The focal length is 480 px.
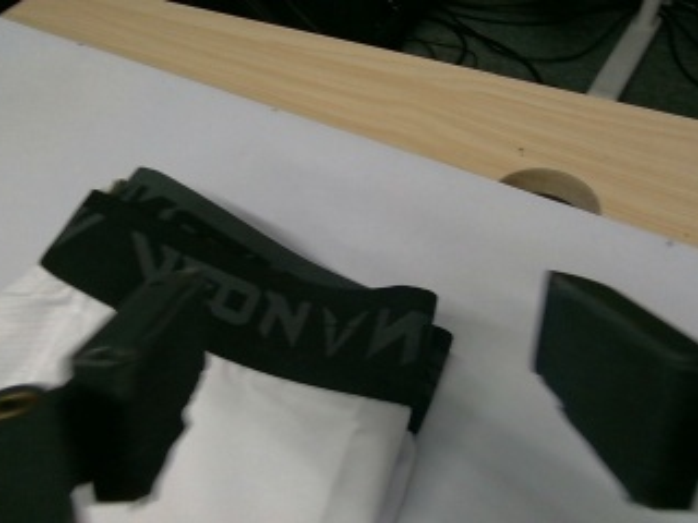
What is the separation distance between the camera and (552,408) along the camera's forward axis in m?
0.155

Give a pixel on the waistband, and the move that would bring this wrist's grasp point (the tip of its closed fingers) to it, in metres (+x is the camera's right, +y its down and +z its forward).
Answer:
(245,286), offset (-0.040, 0.002, 0.054)

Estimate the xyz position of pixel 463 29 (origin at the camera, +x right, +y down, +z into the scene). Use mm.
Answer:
(342, -696, 1433)

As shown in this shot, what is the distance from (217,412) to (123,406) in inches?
4.46

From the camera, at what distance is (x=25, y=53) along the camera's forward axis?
1.182 ft

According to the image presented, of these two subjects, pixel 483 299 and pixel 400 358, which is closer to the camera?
pixel 400 358

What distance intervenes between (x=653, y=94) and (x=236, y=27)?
3.800ft

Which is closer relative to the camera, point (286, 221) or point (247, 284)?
point (247, 284)

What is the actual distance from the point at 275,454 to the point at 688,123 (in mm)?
252

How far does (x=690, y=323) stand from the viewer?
0.164m

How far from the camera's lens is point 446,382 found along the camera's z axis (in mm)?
165

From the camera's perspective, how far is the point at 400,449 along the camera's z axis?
0.502 feet

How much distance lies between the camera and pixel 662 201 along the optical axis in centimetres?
22.2

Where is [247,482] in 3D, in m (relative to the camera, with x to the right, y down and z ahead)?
(-0.033, 0.072, 0.153)

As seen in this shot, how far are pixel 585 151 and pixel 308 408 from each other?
7.56 inches

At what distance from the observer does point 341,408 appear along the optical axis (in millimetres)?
145

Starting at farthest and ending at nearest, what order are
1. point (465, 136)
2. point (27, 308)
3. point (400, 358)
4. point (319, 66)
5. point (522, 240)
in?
point (319, 66) > point (465, 136) > point (522, 240) > point (27, 308) > point (400, 358)

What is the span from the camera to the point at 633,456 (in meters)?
0.070
